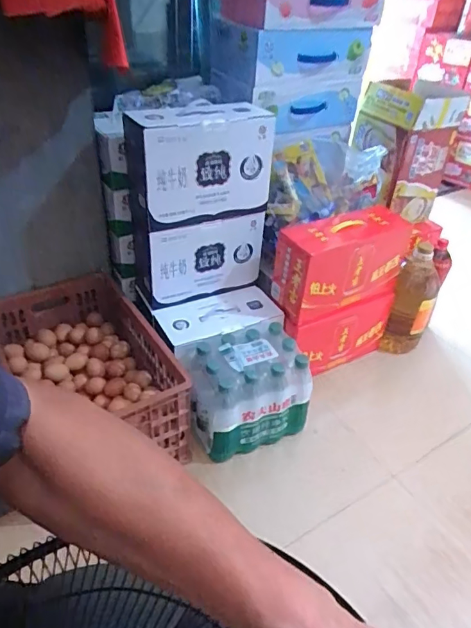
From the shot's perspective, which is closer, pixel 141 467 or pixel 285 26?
pixel 141 467

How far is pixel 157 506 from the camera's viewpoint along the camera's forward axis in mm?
269

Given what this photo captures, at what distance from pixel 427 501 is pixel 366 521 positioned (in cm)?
14.8

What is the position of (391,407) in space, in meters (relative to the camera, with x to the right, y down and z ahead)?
(0.396, 0.237, 1.206)

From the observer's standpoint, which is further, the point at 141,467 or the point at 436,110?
the point at 436,110

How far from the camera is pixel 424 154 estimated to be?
50.78 inches

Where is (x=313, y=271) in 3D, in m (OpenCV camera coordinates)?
(0.184, -0.099, 1.117)

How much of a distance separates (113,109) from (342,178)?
657 mm

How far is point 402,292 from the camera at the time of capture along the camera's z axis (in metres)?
1.34

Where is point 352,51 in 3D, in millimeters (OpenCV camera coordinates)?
(300, -672, 1216)

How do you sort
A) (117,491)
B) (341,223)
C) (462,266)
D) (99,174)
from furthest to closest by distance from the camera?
1. (462,266)
2. (341,223)
3. (99,174)
4. (117,491)

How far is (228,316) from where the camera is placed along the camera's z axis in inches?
45.62

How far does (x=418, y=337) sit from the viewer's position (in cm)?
144.2

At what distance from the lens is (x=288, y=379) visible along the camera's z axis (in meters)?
1.04

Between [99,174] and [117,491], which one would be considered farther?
[99,174]

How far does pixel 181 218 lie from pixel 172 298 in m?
0.22

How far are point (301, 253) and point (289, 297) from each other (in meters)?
0.11

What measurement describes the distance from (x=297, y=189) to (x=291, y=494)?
0.77m

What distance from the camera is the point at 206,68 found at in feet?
4.27

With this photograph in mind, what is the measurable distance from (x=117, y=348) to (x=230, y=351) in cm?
33.4

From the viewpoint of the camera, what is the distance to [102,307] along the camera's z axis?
1.20 m

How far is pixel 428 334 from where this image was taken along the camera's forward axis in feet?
4.73

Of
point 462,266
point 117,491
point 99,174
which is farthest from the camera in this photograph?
point 462,266
